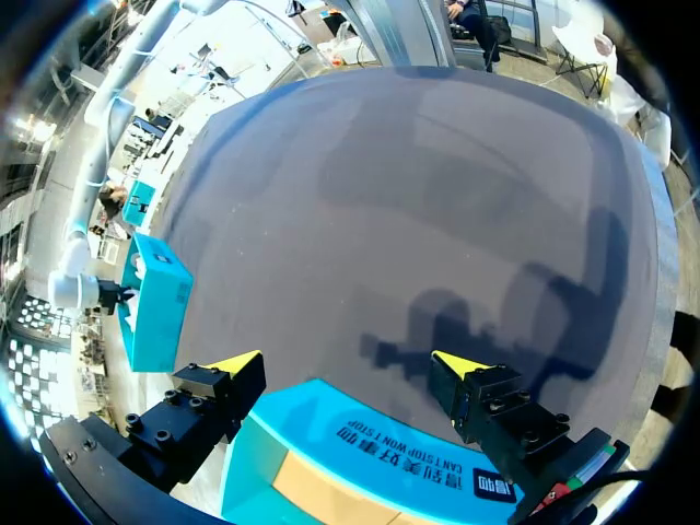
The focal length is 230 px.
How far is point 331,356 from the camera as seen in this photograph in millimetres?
296

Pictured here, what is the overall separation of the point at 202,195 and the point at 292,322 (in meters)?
0.515

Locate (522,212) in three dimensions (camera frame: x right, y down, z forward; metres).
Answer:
(0.225, -0.071, 0.230)

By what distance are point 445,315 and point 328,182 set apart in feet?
0.893

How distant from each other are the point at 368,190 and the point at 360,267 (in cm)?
11.7

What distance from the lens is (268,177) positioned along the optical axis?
438 millimetres

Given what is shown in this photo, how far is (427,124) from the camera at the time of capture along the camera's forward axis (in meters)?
0.314

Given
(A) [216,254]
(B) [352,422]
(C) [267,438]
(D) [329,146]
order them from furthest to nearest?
(A) [216,254] > (D) [329,146] > (C) [267,438] > (B) [352,422]

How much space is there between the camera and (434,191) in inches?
11.30

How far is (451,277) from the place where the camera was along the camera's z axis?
0.841 ft

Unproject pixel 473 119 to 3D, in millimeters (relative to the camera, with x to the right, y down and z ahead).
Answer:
(206, -244, 282)

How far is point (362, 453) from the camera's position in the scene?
0.159 m

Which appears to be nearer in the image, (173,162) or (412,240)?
(412,240)

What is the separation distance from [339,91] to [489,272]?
49.5 centimetres

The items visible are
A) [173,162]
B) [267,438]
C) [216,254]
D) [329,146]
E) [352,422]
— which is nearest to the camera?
[352,422]

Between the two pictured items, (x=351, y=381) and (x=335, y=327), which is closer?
(x=351, y=381)

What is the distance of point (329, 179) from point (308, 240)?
0.356ft

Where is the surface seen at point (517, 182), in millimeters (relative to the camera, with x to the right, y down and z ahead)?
(233, -118, 238)

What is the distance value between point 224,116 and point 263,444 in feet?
3.486

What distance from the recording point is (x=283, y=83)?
2.074 meters

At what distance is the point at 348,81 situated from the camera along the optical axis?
0.425 m

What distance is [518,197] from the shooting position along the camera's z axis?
23.5 cm

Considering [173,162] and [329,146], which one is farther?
[173,162]
